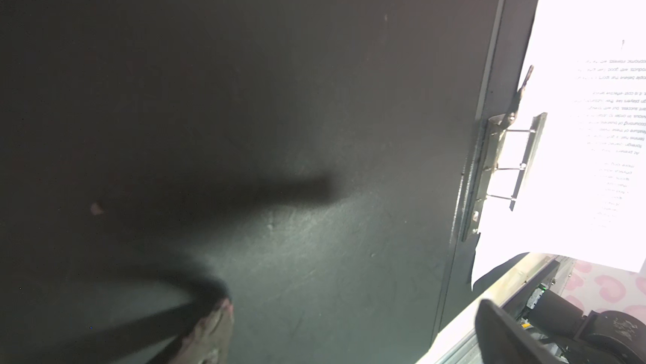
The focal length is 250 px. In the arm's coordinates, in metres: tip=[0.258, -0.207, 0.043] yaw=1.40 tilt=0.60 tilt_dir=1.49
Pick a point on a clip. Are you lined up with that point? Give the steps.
Clip: at (504, 162)
Going straight down, the gripper lands at: (311, 260)
Offset right in the image: about 0.172 m
Offset up in the image: about 0.005 m
Image right, in the arm's axes = (cos(yaw), sin(yaw)) = (cos(1.40), sin(1.40)) = (0.170, 0.985)
Image up, in the arm's axes = (-sin(yaw), cos(yaw)) = (-0.985, 0.170)
Move = offset right * image right + offset up * image up = 0.172 * (0.170, 0.985) + 0.005 * (-0.985, 0.170) = (0.024, 0.170) m
Goal = tip + move = (0.258, -0.207) + (0.024, 0.170) = (0.282, -0.037) m
Length of the move = sqrt(0.024^2 + 0.170^2) = 0.172 m
Lined up (within 0.02 m)? 0.172 >= 0.02, so no
